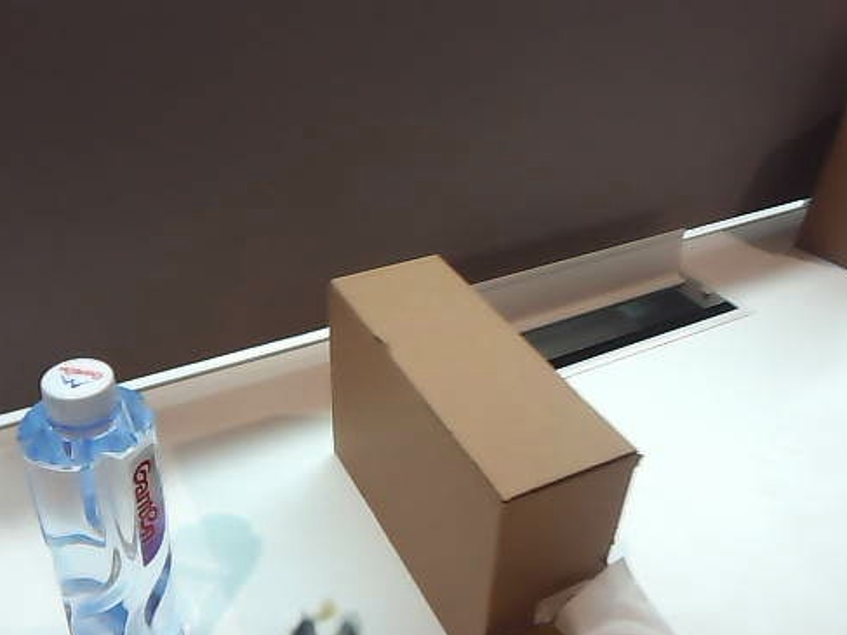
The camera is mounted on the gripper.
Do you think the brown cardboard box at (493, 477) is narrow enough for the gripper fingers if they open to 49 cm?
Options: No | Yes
Yes
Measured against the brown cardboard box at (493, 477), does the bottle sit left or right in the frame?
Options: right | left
left
